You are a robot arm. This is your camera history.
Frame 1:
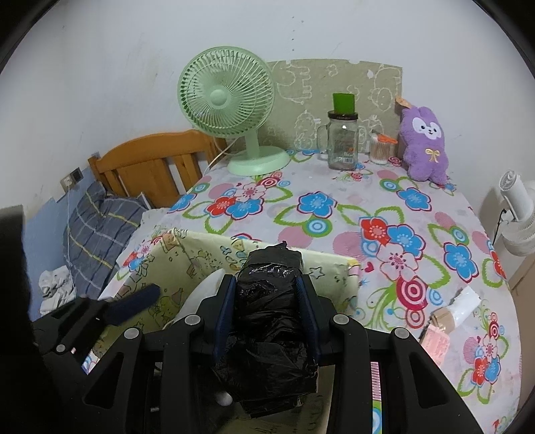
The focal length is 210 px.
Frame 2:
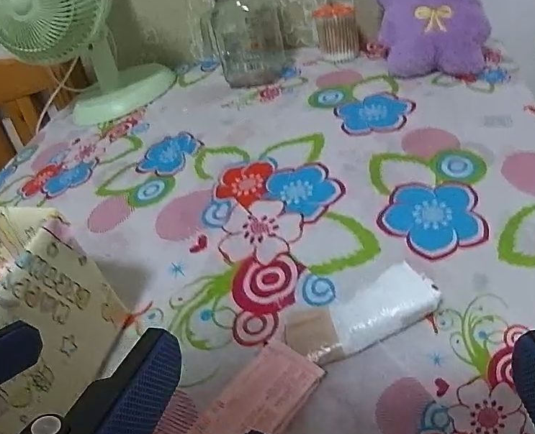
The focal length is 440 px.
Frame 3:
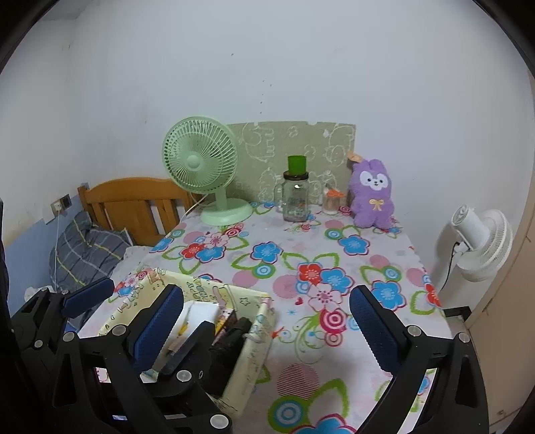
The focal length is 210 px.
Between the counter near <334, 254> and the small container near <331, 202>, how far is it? 210 mm
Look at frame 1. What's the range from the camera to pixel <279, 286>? 112 mm
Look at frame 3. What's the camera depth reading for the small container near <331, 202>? 612 mm
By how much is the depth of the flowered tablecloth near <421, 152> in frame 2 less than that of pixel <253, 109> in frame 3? 219 mm
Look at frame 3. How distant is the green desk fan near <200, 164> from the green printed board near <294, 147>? 317 mm
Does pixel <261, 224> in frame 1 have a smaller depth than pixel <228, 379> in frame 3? No
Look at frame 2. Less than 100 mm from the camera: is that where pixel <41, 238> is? No
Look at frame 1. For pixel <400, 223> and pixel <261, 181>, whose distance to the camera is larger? Pixel <261, 181>
